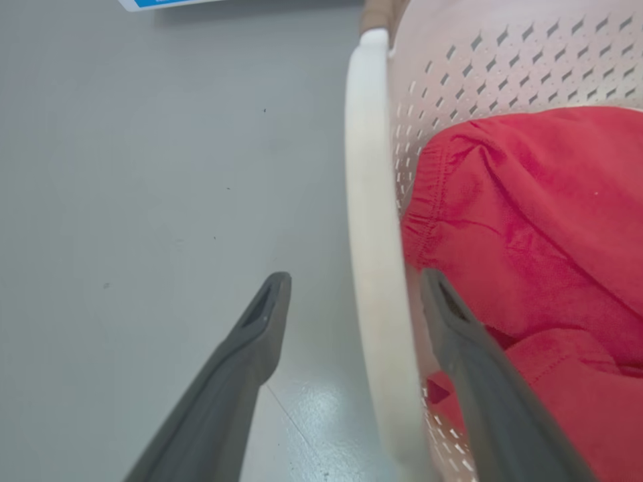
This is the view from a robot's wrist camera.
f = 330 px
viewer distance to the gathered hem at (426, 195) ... 7.4 in
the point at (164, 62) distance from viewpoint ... 12.3 in
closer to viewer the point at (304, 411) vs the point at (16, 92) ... the point at (304, 411)
